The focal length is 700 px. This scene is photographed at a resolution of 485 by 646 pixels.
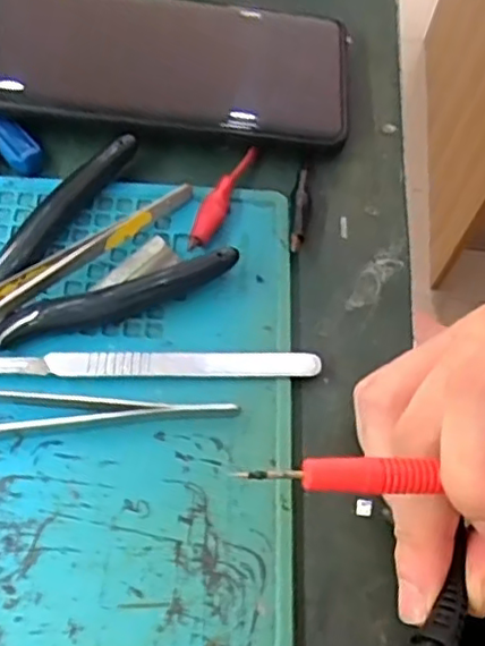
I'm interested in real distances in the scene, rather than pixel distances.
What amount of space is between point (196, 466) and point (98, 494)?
1.36 inches

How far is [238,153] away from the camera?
30.7 cm

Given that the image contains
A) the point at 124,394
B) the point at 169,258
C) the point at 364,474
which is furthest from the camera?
the point at 169,258

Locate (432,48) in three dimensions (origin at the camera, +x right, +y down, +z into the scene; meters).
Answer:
(0.285, -0.412, 1.094)

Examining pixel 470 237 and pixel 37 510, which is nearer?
pixel 37 510

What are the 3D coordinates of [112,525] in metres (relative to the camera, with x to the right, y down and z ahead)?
(-0.043, 0.067, 0.228)

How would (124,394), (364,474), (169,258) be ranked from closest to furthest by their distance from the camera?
(364,474)
(124,394)
(169,258)

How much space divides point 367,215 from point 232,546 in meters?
0.145

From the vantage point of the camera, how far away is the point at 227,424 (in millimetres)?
247

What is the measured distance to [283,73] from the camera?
31.6 cm

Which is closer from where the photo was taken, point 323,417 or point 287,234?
point 323,417

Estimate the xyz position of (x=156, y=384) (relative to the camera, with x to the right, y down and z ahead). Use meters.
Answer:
(-0.031, 0.022, 0.251)

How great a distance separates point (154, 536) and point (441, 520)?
92 mm

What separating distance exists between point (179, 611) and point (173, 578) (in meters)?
0.010

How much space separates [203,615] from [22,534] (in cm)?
6.5

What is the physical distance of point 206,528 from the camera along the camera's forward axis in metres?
0.230

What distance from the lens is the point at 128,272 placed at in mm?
271

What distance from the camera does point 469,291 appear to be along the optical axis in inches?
48.35

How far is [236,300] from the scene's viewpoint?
272mm

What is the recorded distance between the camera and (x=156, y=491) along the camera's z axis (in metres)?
0.235

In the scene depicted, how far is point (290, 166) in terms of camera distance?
11.99 inches

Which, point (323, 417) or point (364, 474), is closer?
point (364, 474)

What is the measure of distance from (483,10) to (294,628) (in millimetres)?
1015
